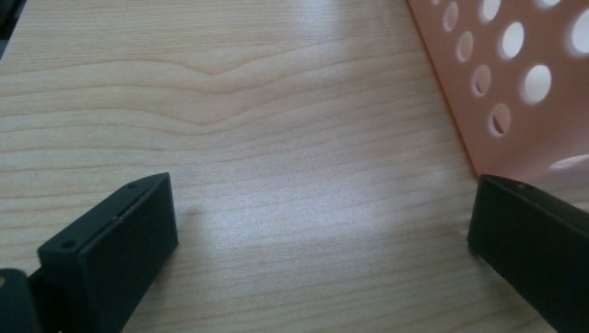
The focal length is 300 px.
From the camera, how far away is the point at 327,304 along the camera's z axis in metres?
0.09

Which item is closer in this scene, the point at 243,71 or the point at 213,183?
the point at 213,183

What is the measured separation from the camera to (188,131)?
115mm

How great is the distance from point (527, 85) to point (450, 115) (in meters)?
0.04

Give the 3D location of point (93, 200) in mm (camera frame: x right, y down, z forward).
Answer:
(-69, 12, 103)

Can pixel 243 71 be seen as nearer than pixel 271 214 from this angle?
No

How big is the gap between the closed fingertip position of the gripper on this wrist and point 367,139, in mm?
25

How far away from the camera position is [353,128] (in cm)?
11.7

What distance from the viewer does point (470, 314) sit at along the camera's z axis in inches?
3.52

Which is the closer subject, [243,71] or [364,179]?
[364,179]

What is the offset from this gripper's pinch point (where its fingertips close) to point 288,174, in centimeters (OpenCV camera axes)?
(-1.2, -0.5, -0.5)

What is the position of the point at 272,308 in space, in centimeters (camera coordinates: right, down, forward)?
(-0.6, 4.2, 9.0)

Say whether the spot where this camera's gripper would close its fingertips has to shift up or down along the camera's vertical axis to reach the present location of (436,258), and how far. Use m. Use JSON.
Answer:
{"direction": "down", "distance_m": 0.022}

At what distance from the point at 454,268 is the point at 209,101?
0.11 meters

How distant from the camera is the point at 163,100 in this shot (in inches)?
4.77

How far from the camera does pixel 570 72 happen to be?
69 millimetres

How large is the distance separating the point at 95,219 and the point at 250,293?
49mm

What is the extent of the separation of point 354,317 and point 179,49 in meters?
0.13

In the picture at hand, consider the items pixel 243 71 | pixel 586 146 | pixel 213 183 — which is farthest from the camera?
pixel 243 71

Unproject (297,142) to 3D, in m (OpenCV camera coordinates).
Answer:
(0.001, -0.009, 0.114)

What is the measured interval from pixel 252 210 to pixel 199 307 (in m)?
0.03

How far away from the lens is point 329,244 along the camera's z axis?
0.321 ft

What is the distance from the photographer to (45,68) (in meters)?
0.13

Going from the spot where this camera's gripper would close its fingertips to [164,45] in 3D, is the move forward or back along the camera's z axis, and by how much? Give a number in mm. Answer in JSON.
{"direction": "forward", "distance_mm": 21}

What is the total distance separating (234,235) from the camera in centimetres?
9.9

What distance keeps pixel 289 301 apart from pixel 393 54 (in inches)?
4.34

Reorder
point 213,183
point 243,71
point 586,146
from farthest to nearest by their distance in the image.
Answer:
point 243,71 > point 213,183 > point 586,146
